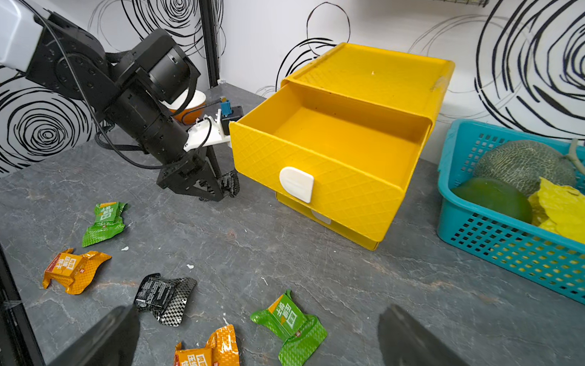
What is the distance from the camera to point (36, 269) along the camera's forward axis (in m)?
0.340

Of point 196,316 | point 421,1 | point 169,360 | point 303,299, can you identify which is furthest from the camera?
point 421,1

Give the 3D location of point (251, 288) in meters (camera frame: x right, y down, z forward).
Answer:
(-0.063, 0.141, 0.365)

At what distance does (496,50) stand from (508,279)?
369 mm

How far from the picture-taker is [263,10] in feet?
2.336

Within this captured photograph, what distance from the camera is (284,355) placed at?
305mm

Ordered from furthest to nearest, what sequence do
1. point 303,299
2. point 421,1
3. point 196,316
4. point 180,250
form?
point 421,1, point 180,250, point 303,299, point 196,316

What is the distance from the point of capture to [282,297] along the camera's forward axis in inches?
13.42

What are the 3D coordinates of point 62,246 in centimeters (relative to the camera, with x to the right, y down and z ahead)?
(-38.3, 9.9, 37.2)

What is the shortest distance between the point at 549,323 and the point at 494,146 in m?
0.287

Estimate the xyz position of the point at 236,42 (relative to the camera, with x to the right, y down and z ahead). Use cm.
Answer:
(-19.1, -44.0, 81.4)

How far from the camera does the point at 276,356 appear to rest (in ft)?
1.021

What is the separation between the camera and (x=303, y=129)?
0.379 meters

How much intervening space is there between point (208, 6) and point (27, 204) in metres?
0.714

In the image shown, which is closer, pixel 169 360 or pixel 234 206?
pixel 169 360

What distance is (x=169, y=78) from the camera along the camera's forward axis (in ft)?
0.944

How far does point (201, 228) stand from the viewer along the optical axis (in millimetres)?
428

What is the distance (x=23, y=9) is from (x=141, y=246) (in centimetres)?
31.7

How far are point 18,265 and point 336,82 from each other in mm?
542

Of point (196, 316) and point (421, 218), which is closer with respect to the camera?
point (196, 316)

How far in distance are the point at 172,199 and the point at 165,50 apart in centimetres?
27.3

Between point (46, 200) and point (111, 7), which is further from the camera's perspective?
point (111, 7)

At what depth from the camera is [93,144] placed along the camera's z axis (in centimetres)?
56.9
